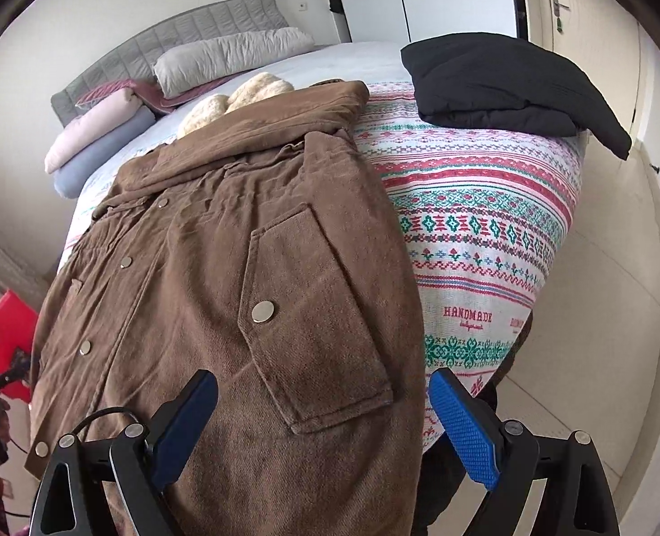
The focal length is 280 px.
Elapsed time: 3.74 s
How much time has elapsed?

The elapsed time is 3.74 s.

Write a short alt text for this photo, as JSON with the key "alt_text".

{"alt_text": "A brown garment with metal buttons laid over a bed, with a gripper's two jaws in the foreground"}

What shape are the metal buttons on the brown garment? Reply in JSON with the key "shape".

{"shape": "round"}

Estimate the camera's range to the folded black garment seen at (503, 86).

25.7 cm

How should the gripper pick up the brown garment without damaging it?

Pinch a thick fold of the fabric away from the buttons and lift it slowly.

Which one is farther, camera-wise: the surface at (139, 393) or the surface at (392, 481)?

the surface at (139, 393)

Roughly how much farther back than the jacket seen at (234, 293) is the surface at (273, 135)?

13.2 cm

What's the camera depth reading for the flap pocket seen at (314, 329)?

14.7 cm

